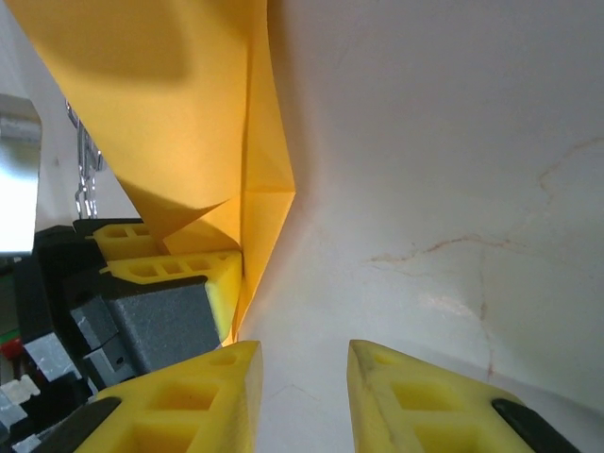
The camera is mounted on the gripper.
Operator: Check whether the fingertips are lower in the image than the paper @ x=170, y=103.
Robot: yes
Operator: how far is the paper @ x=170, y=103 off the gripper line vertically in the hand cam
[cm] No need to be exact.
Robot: up: 5 cm
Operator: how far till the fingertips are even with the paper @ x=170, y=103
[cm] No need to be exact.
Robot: 6 cm
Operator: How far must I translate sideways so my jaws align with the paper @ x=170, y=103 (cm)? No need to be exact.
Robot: left: 5 cm
